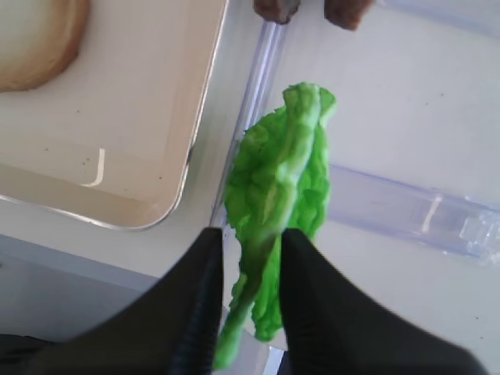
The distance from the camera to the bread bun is 20.5 centimeters.
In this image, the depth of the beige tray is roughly 22.9 centimeters.
